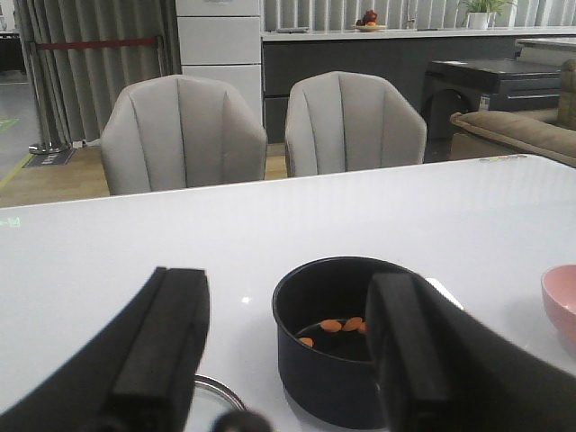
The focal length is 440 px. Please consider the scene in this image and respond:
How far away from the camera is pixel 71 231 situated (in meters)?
0.76

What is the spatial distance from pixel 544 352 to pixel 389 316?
0.49m

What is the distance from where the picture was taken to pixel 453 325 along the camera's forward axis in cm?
8.5

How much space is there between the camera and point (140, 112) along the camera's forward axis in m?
1.28

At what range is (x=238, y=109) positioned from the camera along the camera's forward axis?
4.377 feet

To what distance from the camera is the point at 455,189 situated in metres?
0.94

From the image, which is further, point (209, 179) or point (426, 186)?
point (209, 179)

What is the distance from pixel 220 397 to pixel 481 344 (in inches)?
16.05

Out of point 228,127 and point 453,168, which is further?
point 228,127

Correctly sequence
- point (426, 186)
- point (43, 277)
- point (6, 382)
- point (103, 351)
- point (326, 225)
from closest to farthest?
point (103, 351), point (6, 382), point (43, 277), point (326, 225), point (426, 186)

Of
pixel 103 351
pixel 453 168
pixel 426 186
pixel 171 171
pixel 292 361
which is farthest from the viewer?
pixel 171 171

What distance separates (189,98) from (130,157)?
260 millimetres

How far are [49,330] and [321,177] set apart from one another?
0.62 meters

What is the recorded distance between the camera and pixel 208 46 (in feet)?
9.64

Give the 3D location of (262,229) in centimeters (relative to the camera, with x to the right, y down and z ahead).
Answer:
(-4.6, 5.9, 76.7)

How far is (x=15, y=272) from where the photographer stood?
2.118ft

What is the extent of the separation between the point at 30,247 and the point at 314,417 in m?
0.55

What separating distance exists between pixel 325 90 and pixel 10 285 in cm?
107.2

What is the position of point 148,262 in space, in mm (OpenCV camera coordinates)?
(-214, 101, 672)

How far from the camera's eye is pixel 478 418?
0.07 metres

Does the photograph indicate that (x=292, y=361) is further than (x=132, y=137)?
No

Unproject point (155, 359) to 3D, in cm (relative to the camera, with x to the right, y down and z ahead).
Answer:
(-2.3, 2.9, 7.8)

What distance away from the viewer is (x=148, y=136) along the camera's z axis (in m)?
1.30
